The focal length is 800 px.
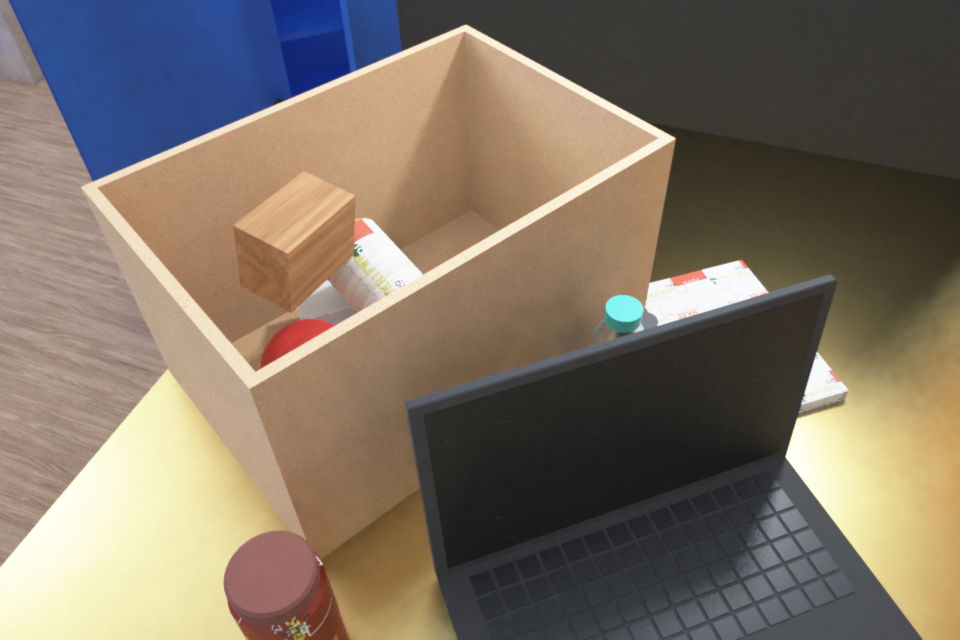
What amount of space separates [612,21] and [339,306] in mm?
510

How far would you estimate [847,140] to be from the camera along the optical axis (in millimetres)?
957

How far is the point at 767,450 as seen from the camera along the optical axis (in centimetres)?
65.4

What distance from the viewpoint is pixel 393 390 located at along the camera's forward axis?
56.6cm

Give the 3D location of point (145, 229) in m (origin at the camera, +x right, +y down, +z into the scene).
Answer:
(-0.273, -0.074, 0.653)

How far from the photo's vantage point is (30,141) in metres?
2.605

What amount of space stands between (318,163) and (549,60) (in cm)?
42.5

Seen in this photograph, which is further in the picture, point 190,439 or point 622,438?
point 190,439

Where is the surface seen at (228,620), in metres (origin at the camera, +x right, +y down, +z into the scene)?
(-0.188, 0.225, 0.597)

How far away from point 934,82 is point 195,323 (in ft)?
2.679

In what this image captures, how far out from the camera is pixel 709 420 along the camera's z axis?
1.963 ft

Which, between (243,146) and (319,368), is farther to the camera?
(243,146)

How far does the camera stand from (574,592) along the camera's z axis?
1.943 ft

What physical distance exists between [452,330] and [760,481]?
29.0cm

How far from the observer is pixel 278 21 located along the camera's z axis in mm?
1585

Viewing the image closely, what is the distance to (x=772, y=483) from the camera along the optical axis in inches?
25.65

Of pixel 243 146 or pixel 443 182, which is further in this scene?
pixel 443 182
